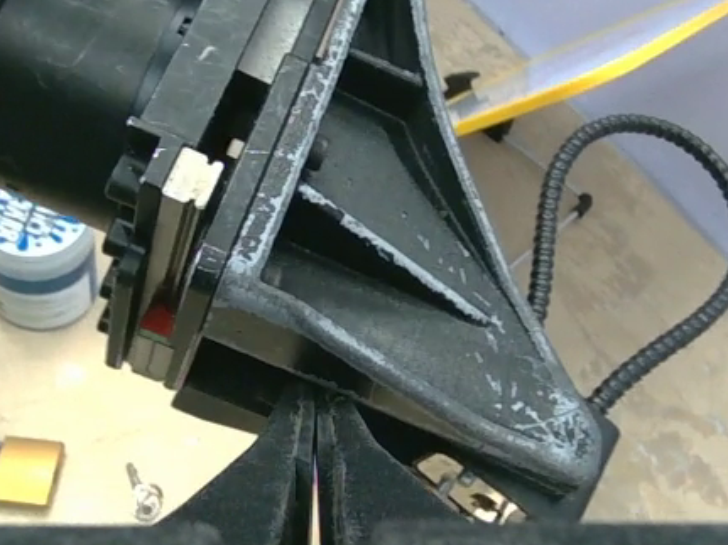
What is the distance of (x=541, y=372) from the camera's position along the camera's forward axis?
0.475ft

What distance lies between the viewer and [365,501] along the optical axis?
8.4 centimetres

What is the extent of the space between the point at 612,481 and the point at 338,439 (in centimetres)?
41.5

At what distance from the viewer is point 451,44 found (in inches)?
29.35

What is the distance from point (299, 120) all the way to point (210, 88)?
0.052 feet

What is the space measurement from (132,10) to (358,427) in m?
0.087

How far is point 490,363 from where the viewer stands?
0.463 feet

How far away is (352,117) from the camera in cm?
15.3

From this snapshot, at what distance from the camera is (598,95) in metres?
0.730

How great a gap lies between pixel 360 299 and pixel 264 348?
22 millimetres

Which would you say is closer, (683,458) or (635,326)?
(683,458)

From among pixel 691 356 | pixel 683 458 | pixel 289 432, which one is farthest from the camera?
pixel 691 356

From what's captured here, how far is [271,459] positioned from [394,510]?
0.075 feet

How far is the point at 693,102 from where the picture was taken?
25.89 inches

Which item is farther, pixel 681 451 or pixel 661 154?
pixel 661 154

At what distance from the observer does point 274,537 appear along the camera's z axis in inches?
2.83

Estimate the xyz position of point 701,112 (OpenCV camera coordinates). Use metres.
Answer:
(0.288, -0.136, 0.655)

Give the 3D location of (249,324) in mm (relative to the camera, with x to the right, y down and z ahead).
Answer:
(-19, 9, 117)

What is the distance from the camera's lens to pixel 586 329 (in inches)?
21.72

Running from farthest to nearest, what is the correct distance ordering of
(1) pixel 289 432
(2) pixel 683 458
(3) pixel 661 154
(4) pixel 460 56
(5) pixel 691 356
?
(4) pixel 460 56
(3) pixel 661 154
(5) pixel 691 356
(2) pixel 683 458
(1) pixel 289 432

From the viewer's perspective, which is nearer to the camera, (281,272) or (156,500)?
(281,272)

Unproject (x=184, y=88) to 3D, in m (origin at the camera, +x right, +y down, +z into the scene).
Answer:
(-0.029, -0.030, 0.120)

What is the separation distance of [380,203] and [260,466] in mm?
66
